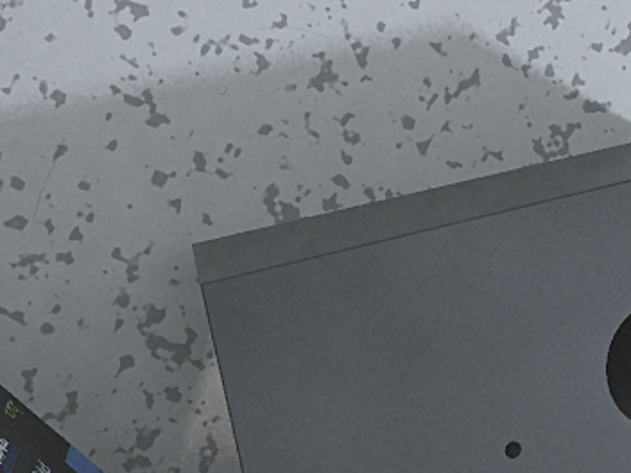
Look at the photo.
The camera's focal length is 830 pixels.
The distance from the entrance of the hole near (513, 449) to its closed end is 5 mm.
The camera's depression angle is 78 degrees.
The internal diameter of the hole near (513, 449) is 4 mm.
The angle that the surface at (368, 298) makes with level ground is 0 degrees.
